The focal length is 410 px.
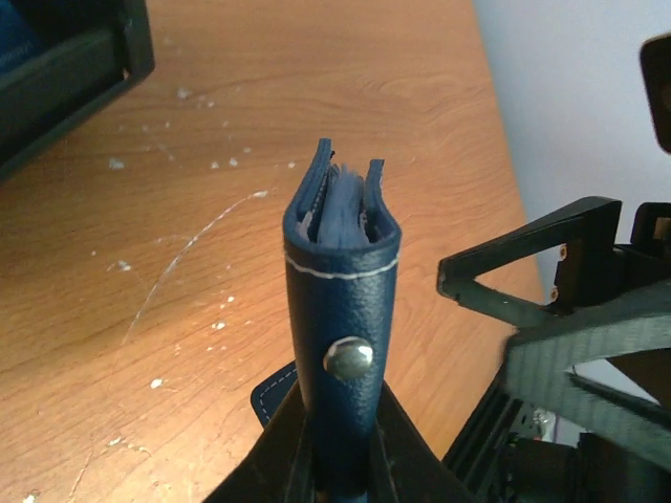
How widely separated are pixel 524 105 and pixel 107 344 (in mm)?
621

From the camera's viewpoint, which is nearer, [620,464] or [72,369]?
[72,369]

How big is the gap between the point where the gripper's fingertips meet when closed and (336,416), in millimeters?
32

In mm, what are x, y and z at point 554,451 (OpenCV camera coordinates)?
(215, 192, 393)

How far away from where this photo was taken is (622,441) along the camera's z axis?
0.104 m

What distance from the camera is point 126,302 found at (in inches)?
7.16

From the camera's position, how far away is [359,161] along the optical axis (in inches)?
12.66

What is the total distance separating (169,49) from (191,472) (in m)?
0.213

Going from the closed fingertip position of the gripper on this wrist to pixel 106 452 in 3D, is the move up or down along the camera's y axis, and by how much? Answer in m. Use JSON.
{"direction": "down", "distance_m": 0.048}

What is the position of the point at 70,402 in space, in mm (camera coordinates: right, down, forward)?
(-104, 60, 161)

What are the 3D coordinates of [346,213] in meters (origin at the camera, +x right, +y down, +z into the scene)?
(0.002, -0.007, 0.071)

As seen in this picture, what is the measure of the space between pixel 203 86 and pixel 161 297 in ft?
0.388

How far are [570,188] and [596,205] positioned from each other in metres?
0.496

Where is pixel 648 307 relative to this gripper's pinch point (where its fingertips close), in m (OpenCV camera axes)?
(0.073, -0.022, 0.001)

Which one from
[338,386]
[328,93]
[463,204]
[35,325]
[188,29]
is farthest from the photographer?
[463,204]

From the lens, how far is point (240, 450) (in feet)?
0.699

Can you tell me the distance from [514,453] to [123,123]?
44.4 centimetres

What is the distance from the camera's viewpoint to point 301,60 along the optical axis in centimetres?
28.8

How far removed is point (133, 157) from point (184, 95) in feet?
0.157

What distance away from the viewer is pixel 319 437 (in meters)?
0.068

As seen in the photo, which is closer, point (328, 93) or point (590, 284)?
point (590, 284)

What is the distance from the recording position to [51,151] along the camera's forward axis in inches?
6.63

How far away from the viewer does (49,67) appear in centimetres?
13.3

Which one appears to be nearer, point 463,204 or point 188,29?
point 188,29

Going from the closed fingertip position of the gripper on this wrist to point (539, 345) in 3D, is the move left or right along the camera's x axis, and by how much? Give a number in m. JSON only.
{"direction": "right", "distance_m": 0.050}

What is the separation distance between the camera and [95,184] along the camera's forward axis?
179mm

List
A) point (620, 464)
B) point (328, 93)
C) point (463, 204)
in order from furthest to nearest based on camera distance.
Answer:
point (463, 204) → point (620, 464) → point (328, 93)
